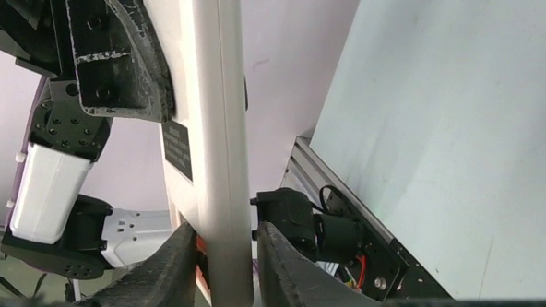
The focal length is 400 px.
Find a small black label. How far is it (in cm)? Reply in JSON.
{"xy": [175, 132], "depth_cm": 12.9}
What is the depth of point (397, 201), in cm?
47.6
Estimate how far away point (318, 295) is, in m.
0.081
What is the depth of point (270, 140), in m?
0.797
